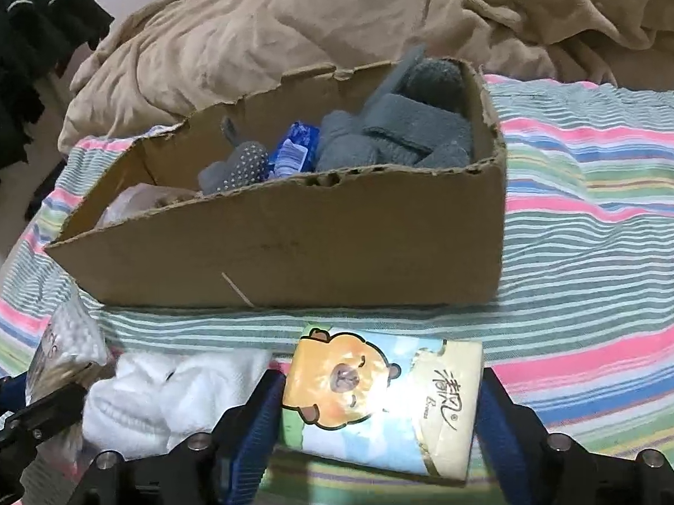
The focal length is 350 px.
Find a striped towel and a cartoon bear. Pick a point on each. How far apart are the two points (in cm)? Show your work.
Striped towel: pixel (655, 312), depth ≈ 11.7 cm
Cartoon bear: pixel (338, 372), depth ≈ 10.6 cm
Offset in the image plane ≈ 13.7 cm
Depth offset = 11.7 − 10.6 = 1.1 cm
Straight-line distance = √(offset in the image plane² + depth offset²) = √(13.7² + 1.1²) = 13.7 cm
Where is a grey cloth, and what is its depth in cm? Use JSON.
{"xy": [419, 125], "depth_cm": 15.0}
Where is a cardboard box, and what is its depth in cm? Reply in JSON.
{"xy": [388, 234], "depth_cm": 10.7}
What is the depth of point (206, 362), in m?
0.114
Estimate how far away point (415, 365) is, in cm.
10.4
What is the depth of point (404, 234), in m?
0.107
